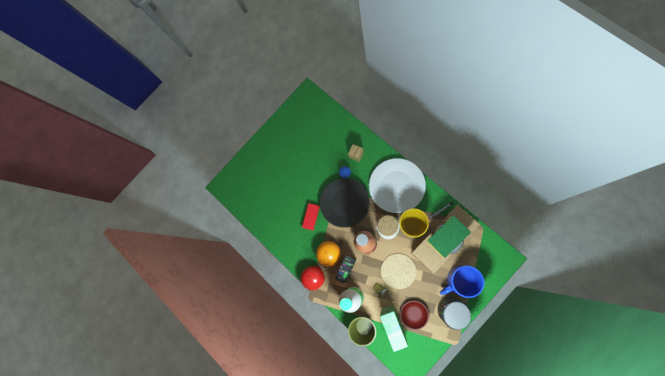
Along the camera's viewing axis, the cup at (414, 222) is 1.24 metres out.
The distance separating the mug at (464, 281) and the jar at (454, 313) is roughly 0.16 metres.
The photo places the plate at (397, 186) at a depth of 1.26 metres.
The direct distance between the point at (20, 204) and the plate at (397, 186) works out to 2.07 metres.
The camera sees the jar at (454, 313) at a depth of 1.06 metres.
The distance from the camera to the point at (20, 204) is 2.15 metres.
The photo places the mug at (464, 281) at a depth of 1.18 metres.
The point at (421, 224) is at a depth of 1.22 metres.
